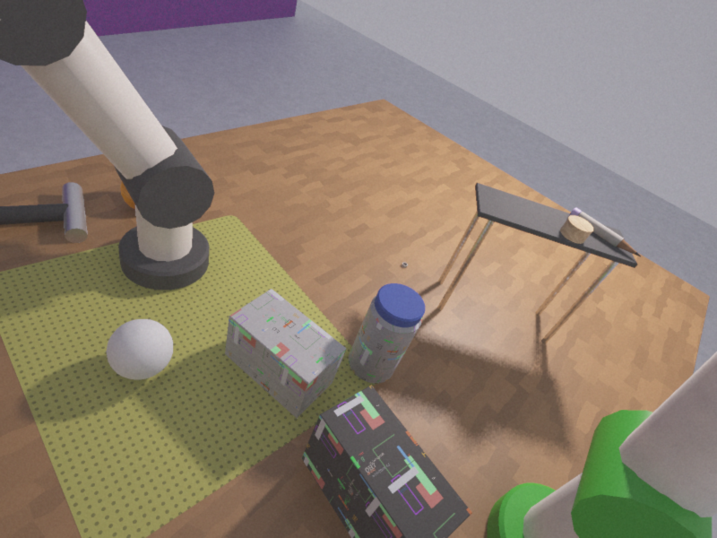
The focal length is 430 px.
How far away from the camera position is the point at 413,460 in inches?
16.03

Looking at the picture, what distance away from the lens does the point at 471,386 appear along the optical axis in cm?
61.8

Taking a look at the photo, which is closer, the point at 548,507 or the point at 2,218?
the point at 548,507

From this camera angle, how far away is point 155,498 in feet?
1.364

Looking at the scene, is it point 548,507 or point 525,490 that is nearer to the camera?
point 548,507

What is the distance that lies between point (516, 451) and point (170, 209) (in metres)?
0.527

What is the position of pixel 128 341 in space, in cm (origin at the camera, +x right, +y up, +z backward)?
(-24.1, -7.6, -45.6)

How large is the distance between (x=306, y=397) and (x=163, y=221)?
270 mm

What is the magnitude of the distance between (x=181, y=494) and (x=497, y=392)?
0.424m

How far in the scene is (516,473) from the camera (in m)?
0.537

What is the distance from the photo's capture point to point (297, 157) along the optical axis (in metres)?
0.947

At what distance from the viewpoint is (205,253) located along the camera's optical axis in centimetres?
61.8

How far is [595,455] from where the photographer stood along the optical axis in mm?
375

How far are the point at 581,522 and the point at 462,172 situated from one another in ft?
2.909

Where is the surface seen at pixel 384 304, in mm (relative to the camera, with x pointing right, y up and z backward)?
(30, -41, -498)

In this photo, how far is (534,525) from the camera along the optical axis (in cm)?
43.6

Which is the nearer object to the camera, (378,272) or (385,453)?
(385,453)
